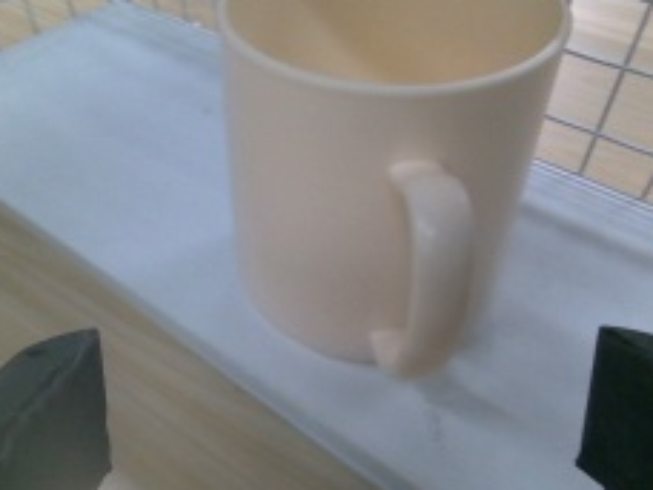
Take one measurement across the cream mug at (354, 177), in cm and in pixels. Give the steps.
Actual span ≈ 7.3 cm
Edges: (233, 177), (525, 177)
Span in pixels = 525 − 233 = 292 px
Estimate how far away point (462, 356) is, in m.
0.190
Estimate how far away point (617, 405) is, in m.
0.091
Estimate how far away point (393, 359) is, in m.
0.146
